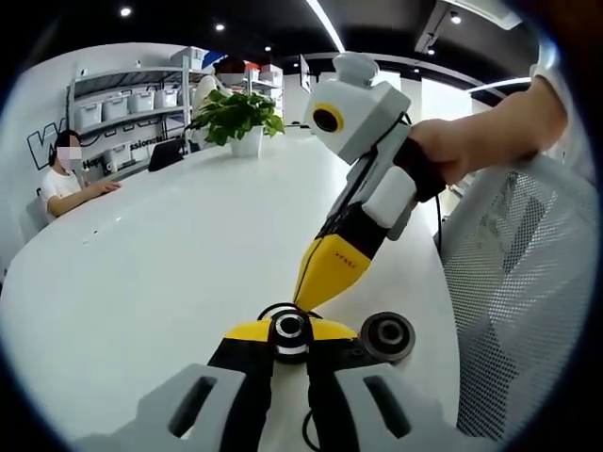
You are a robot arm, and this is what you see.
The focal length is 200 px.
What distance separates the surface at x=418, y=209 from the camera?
Around 13.0 in.
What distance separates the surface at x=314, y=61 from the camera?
Around 164.4 in.
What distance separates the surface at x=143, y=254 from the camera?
Around 8.3 in.
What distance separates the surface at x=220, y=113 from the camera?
Around 24.8 in.
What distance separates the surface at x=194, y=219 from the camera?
Around 11.6 in.
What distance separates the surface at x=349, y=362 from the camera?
Around 2.5 in.
